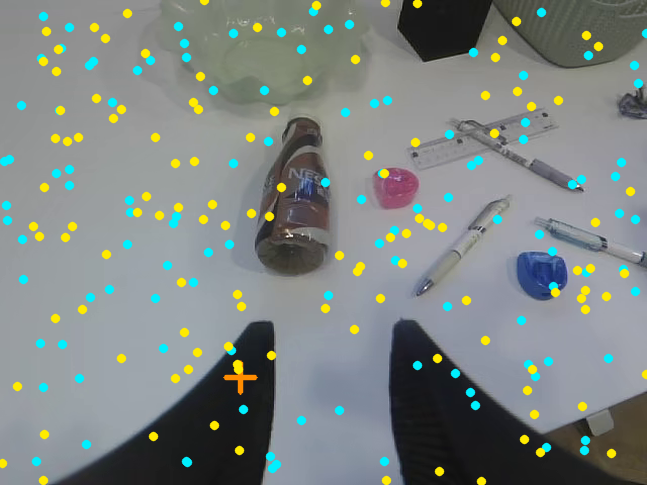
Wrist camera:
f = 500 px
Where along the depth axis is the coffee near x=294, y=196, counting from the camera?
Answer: 0.390 meters
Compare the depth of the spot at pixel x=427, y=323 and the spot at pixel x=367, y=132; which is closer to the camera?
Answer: The spot at pixel x=427, y=323
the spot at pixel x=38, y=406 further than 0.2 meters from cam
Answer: Yes
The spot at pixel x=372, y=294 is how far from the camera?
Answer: 0.412 meters
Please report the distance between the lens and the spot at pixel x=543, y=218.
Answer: 0.472 meters
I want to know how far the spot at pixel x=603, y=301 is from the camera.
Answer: 0.428 meters
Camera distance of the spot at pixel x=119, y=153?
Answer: 0.471 meters
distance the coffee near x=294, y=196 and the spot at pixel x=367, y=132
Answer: 0.162 meters
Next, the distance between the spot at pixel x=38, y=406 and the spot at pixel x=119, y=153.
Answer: 0.232 meters
